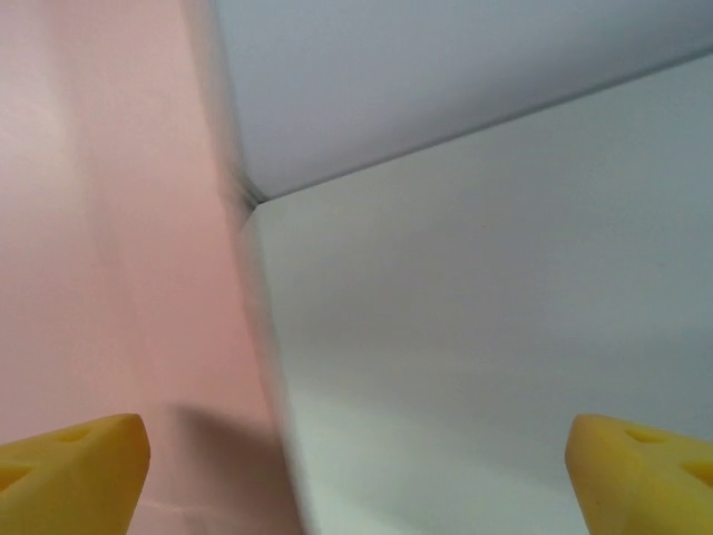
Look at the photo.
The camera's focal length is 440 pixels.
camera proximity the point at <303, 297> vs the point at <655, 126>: The point at <655, 126>.
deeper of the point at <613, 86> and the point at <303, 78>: The point at <303, 78>.
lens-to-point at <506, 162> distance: 45.7 centimetres.
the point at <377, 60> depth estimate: 57.6 centimetres.
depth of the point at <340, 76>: 62.3 centimetres.
